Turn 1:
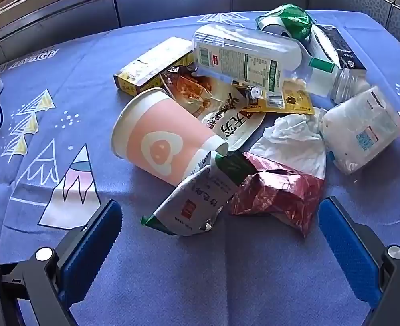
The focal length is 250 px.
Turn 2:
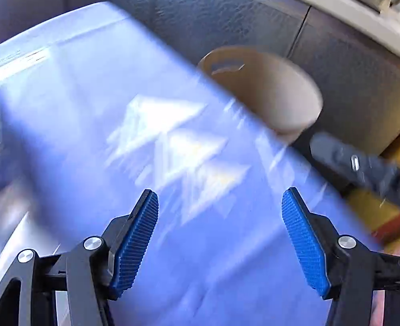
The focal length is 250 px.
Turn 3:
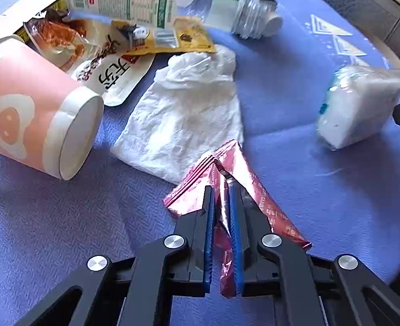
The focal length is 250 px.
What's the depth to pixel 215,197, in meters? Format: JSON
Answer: {"estimate_m": 0.121}
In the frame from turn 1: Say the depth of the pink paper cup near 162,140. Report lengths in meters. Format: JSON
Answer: {"estimate_m": 0.191}
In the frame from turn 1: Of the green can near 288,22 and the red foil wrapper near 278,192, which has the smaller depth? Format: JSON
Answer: {"estimate": "red foil wrapper"}
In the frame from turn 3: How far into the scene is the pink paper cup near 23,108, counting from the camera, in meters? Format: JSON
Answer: {"estimate_m": 0.099}
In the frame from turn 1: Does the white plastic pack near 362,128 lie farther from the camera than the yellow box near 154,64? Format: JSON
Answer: {"estimate": false}
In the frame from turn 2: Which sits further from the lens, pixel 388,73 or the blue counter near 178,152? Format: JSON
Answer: {"estimate": "pixel 388,73"}
